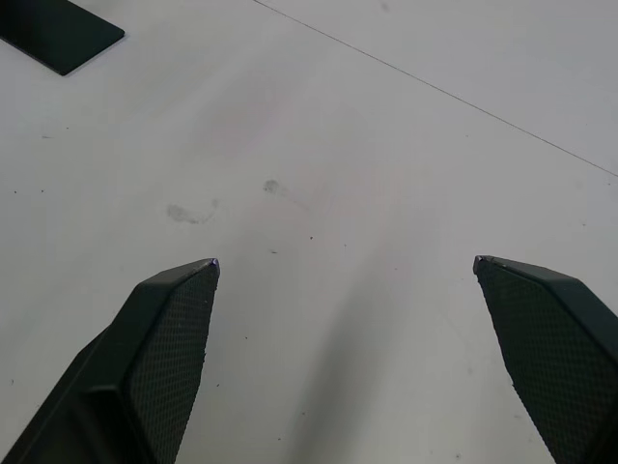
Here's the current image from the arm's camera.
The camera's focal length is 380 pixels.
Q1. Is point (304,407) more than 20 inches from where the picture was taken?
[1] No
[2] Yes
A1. [1]

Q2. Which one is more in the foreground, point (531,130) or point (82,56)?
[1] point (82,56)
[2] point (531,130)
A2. [1]

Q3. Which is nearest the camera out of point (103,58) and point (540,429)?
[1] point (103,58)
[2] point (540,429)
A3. [2]

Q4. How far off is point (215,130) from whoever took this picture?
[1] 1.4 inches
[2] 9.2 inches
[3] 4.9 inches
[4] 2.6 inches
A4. [2]

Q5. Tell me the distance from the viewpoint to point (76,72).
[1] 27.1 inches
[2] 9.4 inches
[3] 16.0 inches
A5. [2]

